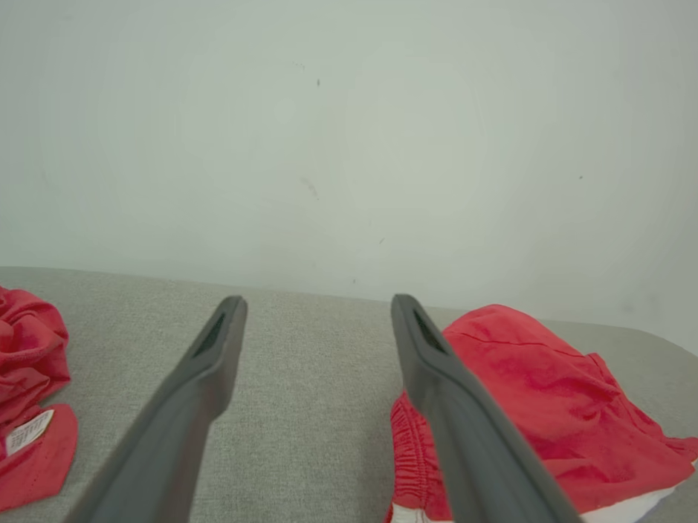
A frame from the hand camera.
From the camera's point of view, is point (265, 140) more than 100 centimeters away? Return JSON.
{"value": false}
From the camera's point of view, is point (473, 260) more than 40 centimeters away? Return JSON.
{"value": true}
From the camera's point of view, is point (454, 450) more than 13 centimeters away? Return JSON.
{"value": false}
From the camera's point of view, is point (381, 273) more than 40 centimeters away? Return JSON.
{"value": true}
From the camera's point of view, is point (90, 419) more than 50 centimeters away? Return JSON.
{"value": false}
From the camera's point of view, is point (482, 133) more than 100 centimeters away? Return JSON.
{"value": false}
